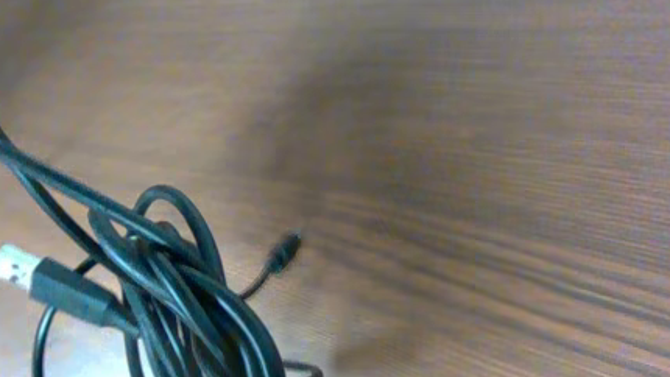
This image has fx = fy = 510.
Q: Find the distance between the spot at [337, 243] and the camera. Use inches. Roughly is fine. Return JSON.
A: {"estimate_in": 10}
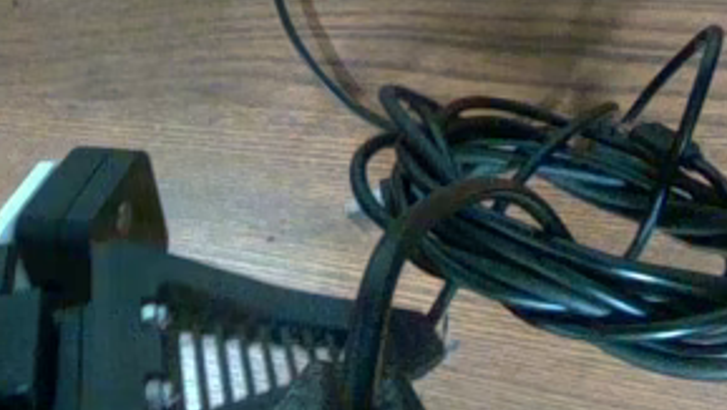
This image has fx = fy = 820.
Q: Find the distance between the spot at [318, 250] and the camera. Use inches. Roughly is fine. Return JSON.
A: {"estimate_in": 13}
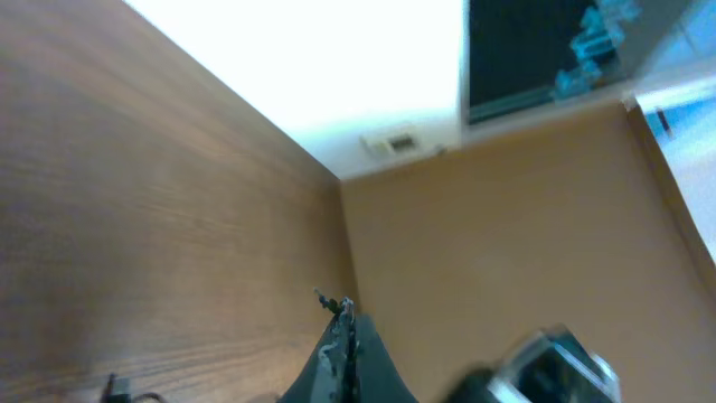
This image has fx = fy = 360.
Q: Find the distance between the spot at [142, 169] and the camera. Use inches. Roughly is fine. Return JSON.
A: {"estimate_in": 14}
